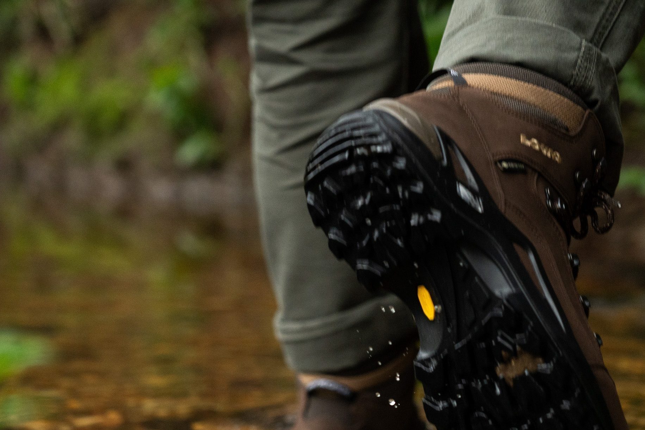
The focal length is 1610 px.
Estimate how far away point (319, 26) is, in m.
1.206
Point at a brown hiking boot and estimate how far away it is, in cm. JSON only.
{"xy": [490, 280], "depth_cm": 91.6}
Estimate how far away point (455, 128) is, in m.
0.934
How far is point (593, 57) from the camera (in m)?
0.992
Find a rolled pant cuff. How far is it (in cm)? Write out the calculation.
Pixel: (547, 61)
Edges: (458, 28), (617, 100)
Size in pixels = sqrt((617 - 458)^2 + (100 - 28)^2) = 175 px
Real size ≈ 10.7 cm
Distance = focal length * real size / size in pixels = 1610 * 10.7 / 175 = 98.4 cm
